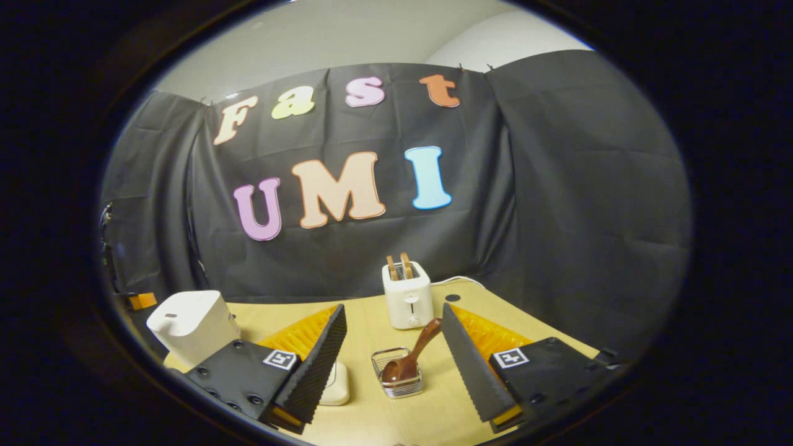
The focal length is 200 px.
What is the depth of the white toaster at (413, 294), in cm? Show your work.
True span ≈ 12.3 cm
Endpoints: (385, 298), (430, 292)
Span in pixels = √((430 - 385)² + (298 - 292)²) = 45 px
Distance = focal length · true span / span in pixels = 200 · 12.3 / 45 = 54.7 cm
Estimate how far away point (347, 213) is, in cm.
86.2
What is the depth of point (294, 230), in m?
0.826
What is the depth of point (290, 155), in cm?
77.8
